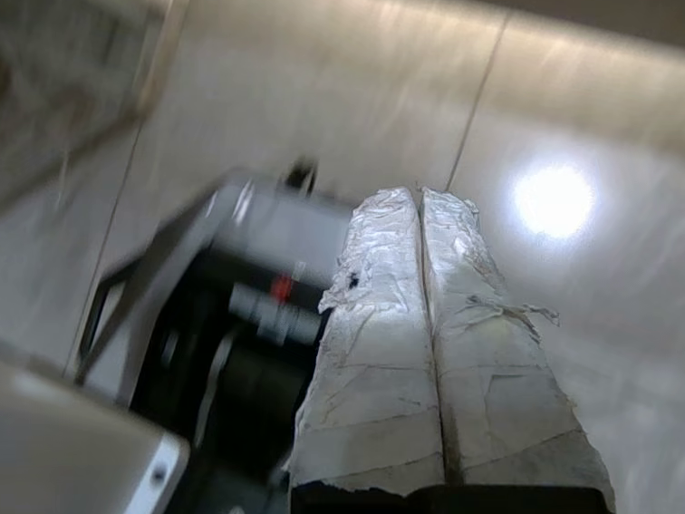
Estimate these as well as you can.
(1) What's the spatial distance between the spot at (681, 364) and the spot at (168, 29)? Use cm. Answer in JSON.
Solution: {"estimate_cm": 98.3}
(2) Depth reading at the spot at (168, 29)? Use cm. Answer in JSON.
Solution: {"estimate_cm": 102.4}
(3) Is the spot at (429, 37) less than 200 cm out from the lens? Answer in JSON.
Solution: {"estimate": true}
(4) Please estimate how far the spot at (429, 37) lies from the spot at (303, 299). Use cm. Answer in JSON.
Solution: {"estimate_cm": 48.1}
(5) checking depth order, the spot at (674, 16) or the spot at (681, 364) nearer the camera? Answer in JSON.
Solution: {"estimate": "spot at (674, 16)"}
